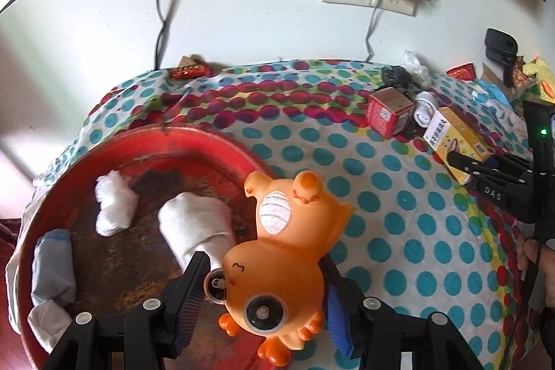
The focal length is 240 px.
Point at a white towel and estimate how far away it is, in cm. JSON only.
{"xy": [194, 222], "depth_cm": 17.4}
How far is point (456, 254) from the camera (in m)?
0.185
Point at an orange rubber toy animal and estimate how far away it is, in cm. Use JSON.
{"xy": [272, 284], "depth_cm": 8.7}
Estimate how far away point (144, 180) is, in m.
0.263
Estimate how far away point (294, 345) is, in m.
0.087
